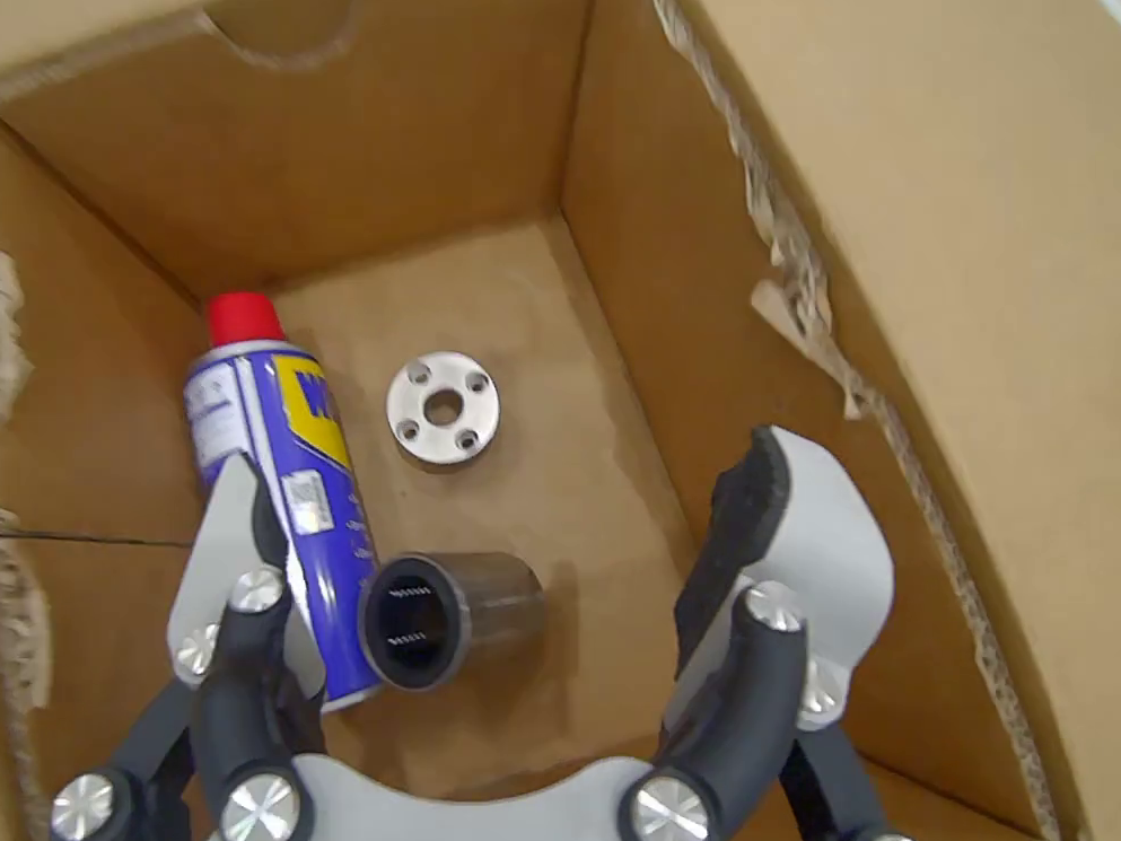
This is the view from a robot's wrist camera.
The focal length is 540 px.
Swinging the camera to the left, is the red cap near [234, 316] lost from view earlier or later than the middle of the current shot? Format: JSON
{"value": "later"}
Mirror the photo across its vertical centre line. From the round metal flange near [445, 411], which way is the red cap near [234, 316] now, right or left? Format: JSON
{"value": "right"}
